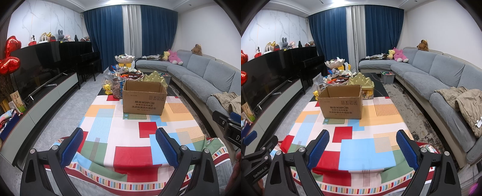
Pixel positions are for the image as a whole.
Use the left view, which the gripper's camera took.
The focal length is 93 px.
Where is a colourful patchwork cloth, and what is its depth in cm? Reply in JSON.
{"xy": [127, 135], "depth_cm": 41.2}
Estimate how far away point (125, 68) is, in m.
1.139
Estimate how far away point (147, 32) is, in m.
2.144
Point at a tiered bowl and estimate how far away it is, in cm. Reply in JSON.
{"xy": [124, 59], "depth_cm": 76.4}
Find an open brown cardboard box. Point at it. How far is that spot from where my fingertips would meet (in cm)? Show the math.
Where the fingertips would meet: at (119, 126), depth ≈ 13.1 cm
Open brown cardboard box: at (144, 99), depth ≈ 46.5 cm
Forward = object depth − fingertip depth = 46.5 − 13.1 = 33.4 cm
Right of the fingertips ≈ 12.9 cm
Down from the fingertips ≈ -5.0 cm
Distance = √(forward² + right² + down²) = √(33.4² + 12.9² + (-5.0)²) = 36.2 cm
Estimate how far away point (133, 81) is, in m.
0.575
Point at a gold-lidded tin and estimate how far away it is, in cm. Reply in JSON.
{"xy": [155, 78], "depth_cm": 62.6}
